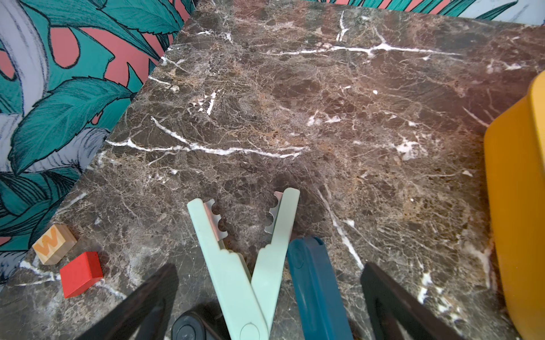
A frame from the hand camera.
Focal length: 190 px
Prompt: Suppose the red block seen at (x=82, y=272) leans over sideways onto the mint-green V-shaped pliers seen at (x=247, y=294). Which side of the red block seen at (x=82, y=272) should be propped, left or right, camera's view?
A: left
B: right
Response: B

Prompt: Placing cropped thumbnails of the red block seen at (x=82, y=272) and the mint-green V-shaped pliers seen at (x=247, y=294) side by side in their original left-to-right order, which would be at the left end, the red block seen at (x=82, y=272) or the mint-green V-shaped pliers seen at (x=247, y=294)?
A: the red block
B: the mint-green V-shaped pliers
Response: A

